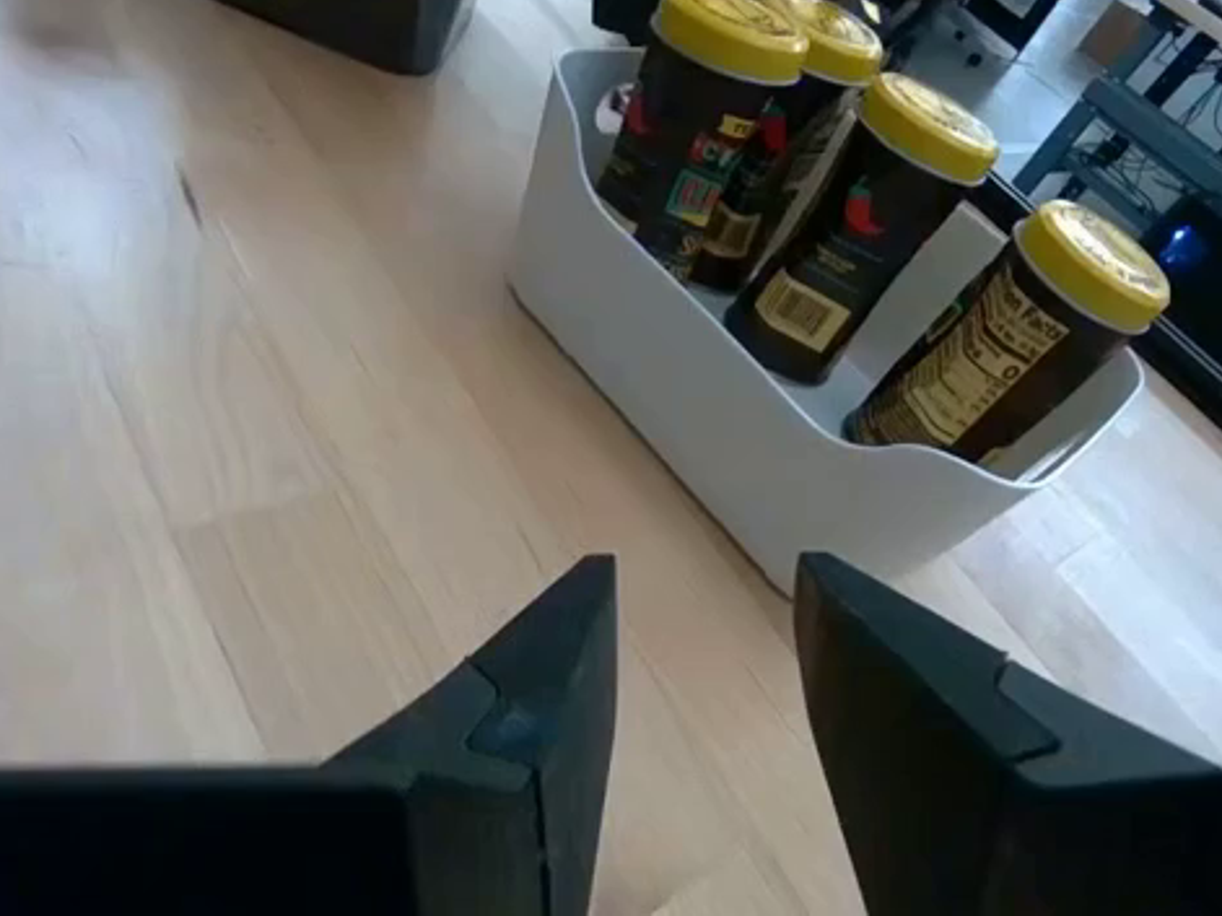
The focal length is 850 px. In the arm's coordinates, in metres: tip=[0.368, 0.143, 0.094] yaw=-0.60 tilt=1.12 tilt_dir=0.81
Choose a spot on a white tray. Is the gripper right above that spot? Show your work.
White tray: at (800, 489)
Going straight down, the gripper lands at: (520, 847)
Error right in the image ≈ 0.065 m
Error up in the image ≈ 0.095 m
Image right, in the arm's axes = (cos(yaw), sin(yaw)) = (cos(-0.60), sin(-0.60)) = (0.825, -0.565)
Image up, in the arm's axes = (-sin(yaw), cos(yaw)) = (0.565, 0.825)
Move = error right × image right + error up × image up = 0.065 × (0.825, -0.565) + 0.095 × (0.565, 0.825) = (0.107, 0.042) m
Target = tip + move = (0.368, 0.143) + (0.107, 0.042) = (0.475, 0.185) m
Length of the move = √(0.107² + 0.042²) = 0.115 m
Lined up (within 0.02 m)? 0.115 ≥ 0.02, so no
